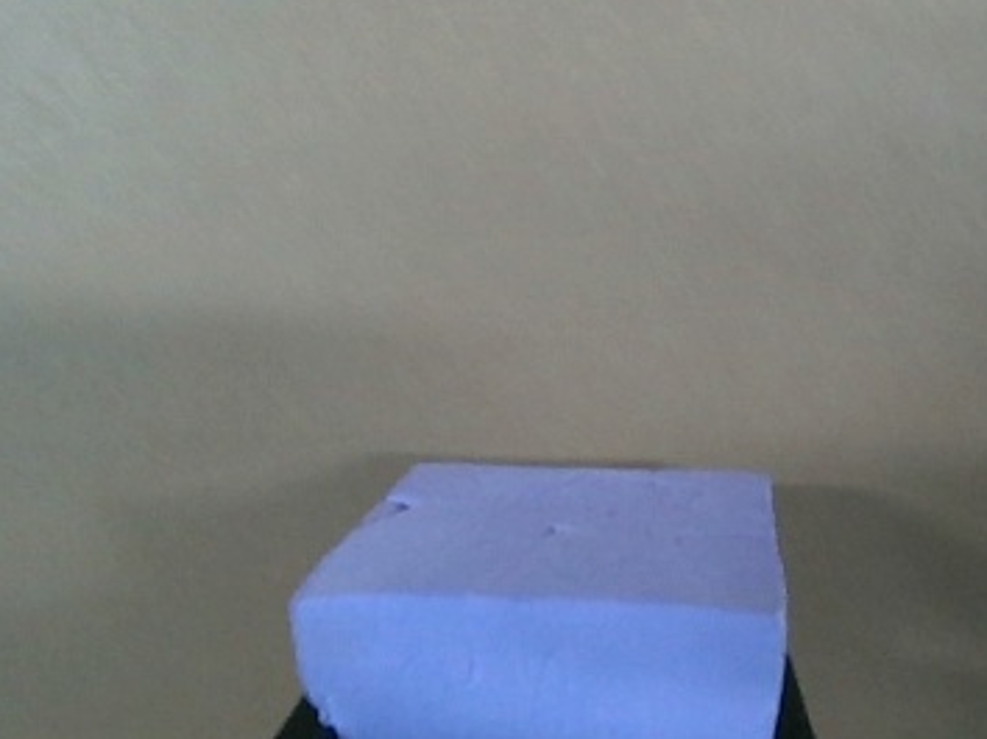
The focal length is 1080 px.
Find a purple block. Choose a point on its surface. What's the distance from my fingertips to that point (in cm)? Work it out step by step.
Where the fingertips would meet: at (559, 738), depth: about 16.4 cm
Purple block: at (542, 651), depth: about 12.7 cm
Forward = object depth - fingertip depth = 12.7 - 16.4 = -3.7 cm
Right of the fingertips: about 0.0 cm
Down from the fingertips: about -2.5 cm
Distance = sqrt(forward^2 + right^2 + down^2) = sqrt((-3.7)^2 + 0.0^2 + (-2.5)^2) = 4.5 cm
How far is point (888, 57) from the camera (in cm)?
20.5
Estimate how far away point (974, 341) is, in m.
0.209
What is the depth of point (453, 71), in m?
0.203
